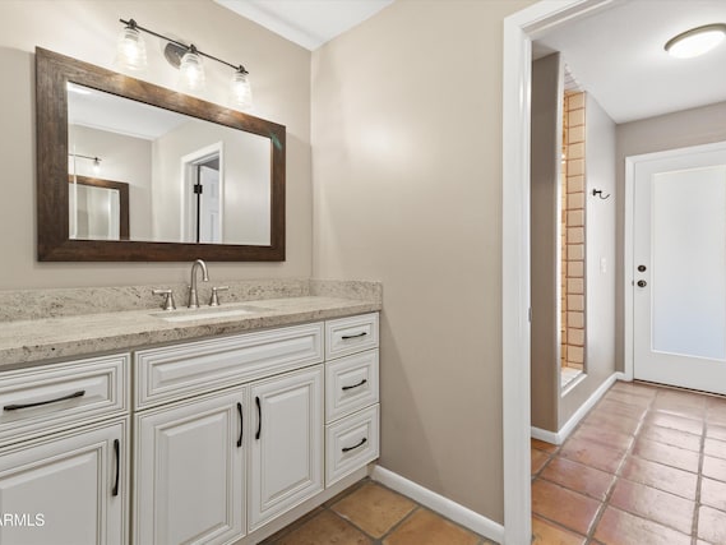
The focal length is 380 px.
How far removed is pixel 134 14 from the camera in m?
1.63

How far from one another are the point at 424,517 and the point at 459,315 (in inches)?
36.1

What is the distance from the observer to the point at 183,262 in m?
1.81

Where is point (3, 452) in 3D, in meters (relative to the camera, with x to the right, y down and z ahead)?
(-0.87, 0.44, 0.91)

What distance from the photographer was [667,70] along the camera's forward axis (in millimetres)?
2560

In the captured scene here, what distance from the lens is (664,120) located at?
334 centimetres

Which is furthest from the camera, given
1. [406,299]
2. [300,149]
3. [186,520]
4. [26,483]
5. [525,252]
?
[300,149]

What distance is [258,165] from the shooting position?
2.10 metres

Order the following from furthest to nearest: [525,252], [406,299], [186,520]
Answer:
1. [406,299]
2. [525,252]
3. [186,520]

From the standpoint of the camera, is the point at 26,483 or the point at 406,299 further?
the point at 406,299

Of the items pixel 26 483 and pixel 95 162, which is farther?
pixel 95 162

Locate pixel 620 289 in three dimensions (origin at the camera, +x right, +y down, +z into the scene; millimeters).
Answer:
(2424, 156, 3565)

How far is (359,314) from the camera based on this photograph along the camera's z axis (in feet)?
6.11

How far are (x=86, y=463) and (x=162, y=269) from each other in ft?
2.99

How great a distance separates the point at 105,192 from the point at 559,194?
241cm

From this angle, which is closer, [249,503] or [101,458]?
[101,458]

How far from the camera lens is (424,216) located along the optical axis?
1787 millimetres

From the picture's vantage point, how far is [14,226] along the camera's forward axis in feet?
4.46

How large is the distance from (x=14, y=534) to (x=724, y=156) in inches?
182

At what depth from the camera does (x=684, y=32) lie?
6.94ft

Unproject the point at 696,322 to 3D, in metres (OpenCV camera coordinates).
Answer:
(2.86, 0.43, 3.26)

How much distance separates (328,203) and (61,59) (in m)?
1.30

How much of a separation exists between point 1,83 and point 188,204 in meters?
0.74
